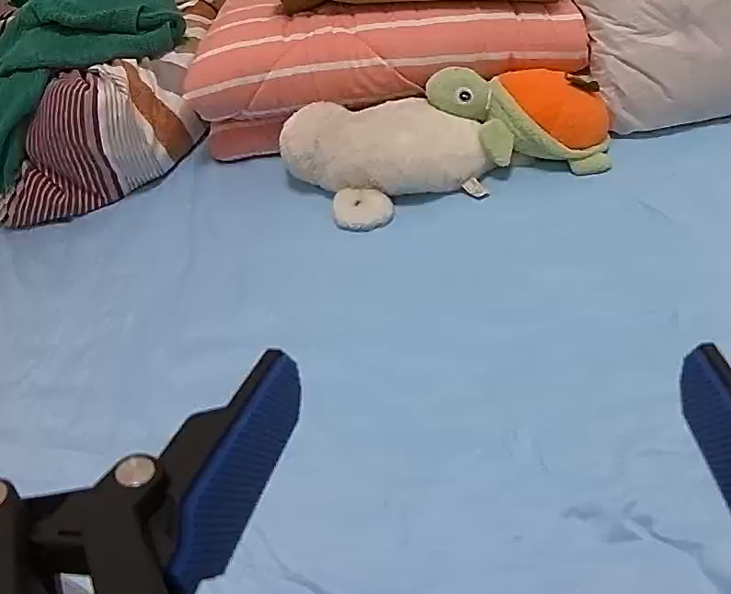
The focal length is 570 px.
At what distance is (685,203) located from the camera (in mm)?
603

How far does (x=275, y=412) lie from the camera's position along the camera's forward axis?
0.117 m

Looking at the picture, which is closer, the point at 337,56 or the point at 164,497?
the point at 164,497

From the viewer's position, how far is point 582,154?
675mm

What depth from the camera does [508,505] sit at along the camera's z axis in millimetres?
426

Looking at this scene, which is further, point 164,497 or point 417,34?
point 417,34

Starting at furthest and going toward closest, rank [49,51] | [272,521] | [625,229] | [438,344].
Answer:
[49,51] > [625,229] > [438,344] > [272,521]

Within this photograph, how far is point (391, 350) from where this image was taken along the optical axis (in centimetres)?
56.4

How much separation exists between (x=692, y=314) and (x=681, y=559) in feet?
0.846

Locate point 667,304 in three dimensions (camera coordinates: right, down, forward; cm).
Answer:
(30.2, 1.5, 51.5)

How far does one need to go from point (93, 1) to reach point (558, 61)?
0.818 meters

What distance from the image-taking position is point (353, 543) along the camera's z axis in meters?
0.435

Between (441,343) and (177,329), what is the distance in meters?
0.318

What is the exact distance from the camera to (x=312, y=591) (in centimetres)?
41.3

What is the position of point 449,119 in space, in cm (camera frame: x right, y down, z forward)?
(10.4, -22.6, 68.9)

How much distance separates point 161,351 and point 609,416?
485 millimetres

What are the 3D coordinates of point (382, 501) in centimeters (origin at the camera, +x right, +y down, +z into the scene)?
(0.8, 17.2, 45.6)

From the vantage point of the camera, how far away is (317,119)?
28.69 inches

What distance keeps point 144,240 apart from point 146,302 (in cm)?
14.0

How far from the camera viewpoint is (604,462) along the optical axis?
42.7 cm

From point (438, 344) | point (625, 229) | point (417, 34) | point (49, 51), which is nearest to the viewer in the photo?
point (438, 344)

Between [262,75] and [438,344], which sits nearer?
[438,344]

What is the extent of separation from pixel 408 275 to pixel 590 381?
0.237 metres
